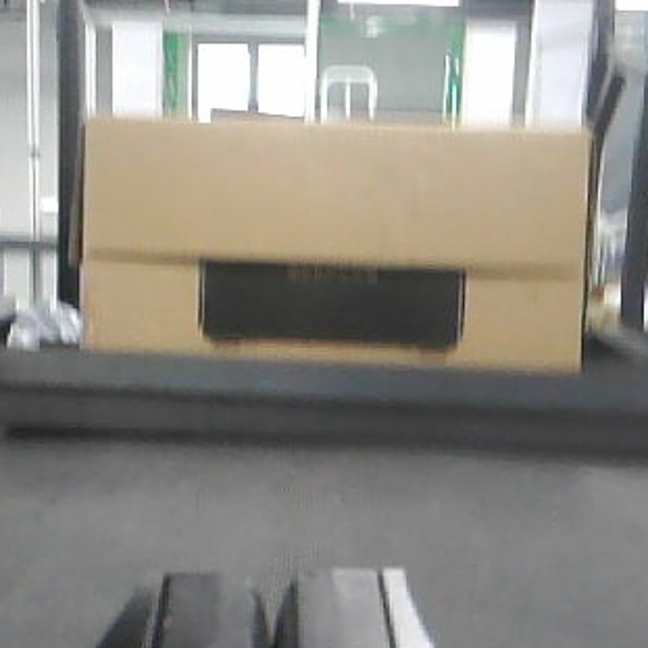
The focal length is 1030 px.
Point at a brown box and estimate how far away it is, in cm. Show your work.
Position in the image: (330, 205)
Opposite edges: (83, 232), (583, 251)
Apparent size = √((583 − 83)² + (251 − 232)²) = 500 px
True size ≈ 45.9 cm
Distance from the camera = focal length × true size / apparent size = 1030 × 45.9 / 500 = 94.6 cm
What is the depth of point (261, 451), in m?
0.919
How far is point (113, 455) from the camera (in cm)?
89.7
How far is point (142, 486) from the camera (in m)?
0.812
